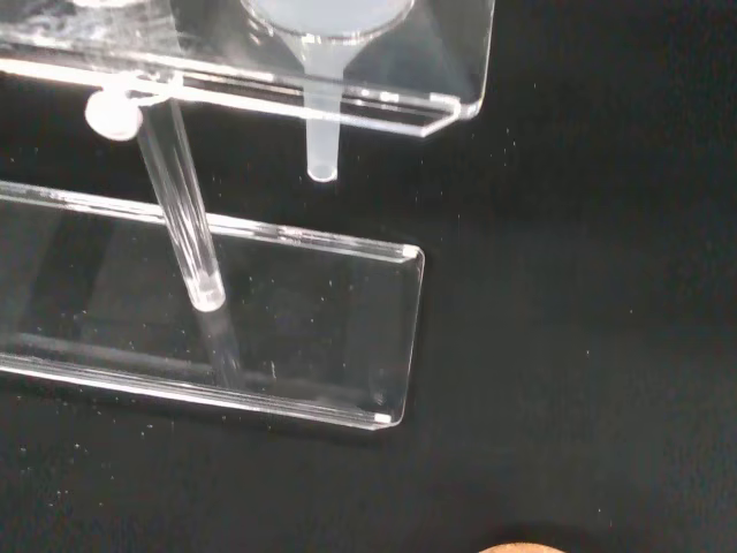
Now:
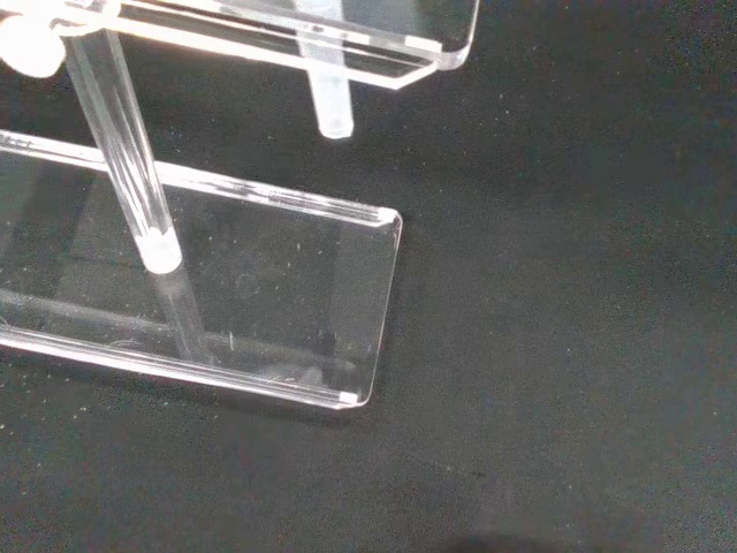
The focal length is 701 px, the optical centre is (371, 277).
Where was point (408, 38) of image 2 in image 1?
[432, 95]
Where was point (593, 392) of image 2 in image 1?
[611, 405]
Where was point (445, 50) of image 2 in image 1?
[462, 102]
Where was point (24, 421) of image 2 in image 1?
[89, 451]
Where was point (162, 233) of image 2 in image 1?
[209, 275]
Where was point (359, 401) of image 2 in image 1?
[393, 421]
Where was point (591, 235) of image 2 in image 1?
[600, 261]
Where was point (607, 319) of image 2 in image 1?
[620, 338]
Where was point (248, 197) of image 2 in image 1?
[281, 240]
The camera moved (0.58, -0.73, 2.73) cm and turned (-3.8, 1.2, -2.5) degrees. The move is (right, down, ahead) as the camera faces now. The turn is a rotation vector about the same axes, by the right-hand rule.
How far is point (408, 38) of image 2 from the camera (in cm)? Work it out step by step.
In image 1: (432, 95)
Lens distortion: small
Without the rotation = (432, 95) rotated by (3.8, -1.2, 2.5) degrees = (427, 47)
Parallax in x = 427 - 408 = 19 px
Pixels from centre = 427 - 371 = 56 px
Depth = (focal length * move right - pixels from centre * move ahead) / parallax = (701 * 0.58 - 56 * 2.73) / 19 = (406.58 - 152.88) / 19 = 253.7 / 19 = 13.4 cm
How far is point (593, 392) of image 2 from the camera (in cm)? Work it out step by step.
In image 1: (611, 405)
Lens distortion: small
Without the rotation = (611, 405) rotated by (3.8, -1.2, 2.5) degrees = (588, 367)
Parallax in y = 367 - 392 = -25 px
Pixels from centre = 367 - 277 = 90 px
Depth = (focal length * move down - pixels from centre * move ahead) / parallax = (701 * (-0.73) - 90 * 2.73) / (-25) = (-511.73 - 245.7) / (-25) = -757.43 / (-25) = 30.3 cm
